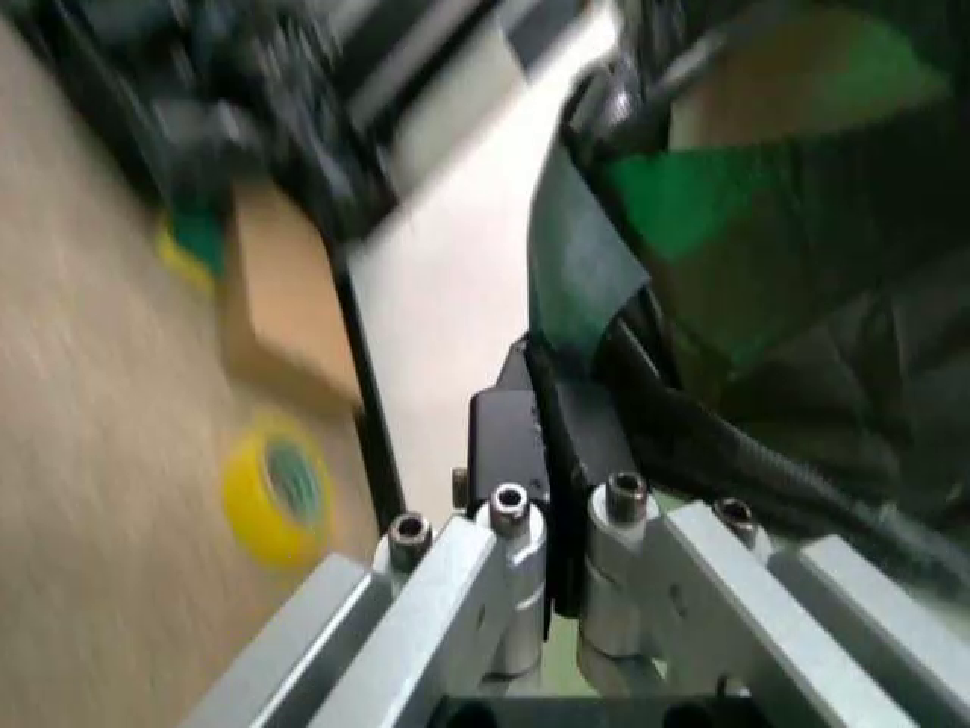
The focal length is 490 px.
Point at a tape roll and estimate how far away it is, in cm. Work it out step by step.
Location: (278, 489)
Endpoints: (223, 491), (329, 495)
Apparent size = √((329 − 223)² + (495 − 491)²) = 106 px
Real size ≈ 11.7 cm
Depth = focal length × real size ÷ apparent size = 490 × 11.7 ÷ 106 = 54.1 cm
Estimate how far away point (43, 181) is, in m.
0.47
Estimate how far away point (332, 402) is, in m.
0.69
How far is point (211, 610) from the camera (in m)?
0.43
